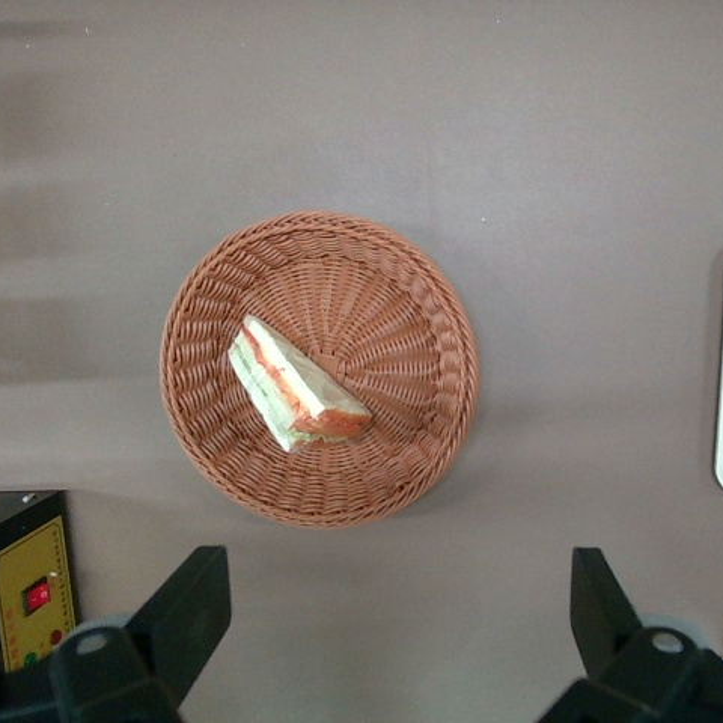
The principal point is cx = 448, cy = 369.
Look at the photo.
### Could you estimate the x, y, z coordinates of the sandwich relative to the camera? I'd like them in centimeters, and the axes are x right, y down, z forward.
-11.5, 3.1, 47.0

